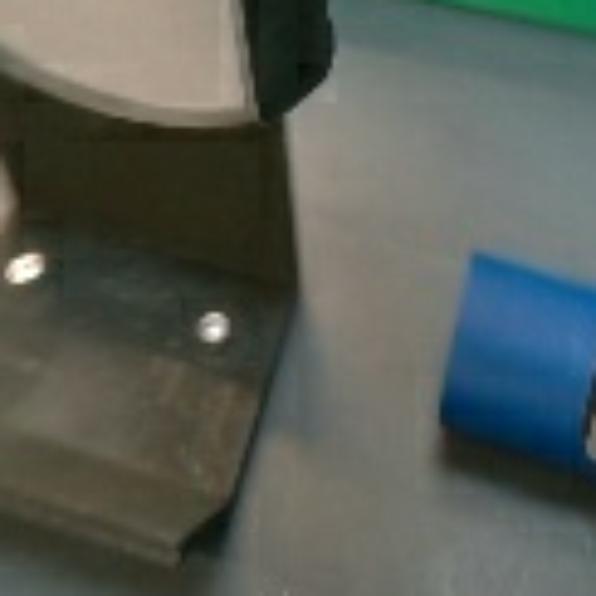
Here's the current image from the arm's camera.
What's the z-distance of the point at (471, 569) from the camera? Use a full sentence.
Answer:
The point at (471, 569) sits 0.242m from the camera.
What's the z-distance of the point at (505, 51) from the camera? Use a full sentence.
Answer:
The point at (505, 51) sits 0.359m from the camera.
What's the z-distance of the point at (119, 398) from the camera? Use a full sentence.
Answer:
The point at (119, 398) sits 0.277m from the camera.
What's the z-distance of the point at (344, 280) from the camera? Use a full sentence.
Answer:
The point at (344, 280) sits 0.302m from the camera.
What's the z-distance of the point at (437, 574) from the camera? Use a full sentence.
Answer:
The point at (437, 574) sits 0.243m from the camera.
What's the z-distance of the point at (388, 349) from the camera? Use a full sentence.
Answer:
The point at (388, 349) sits 0.285m from the camera.
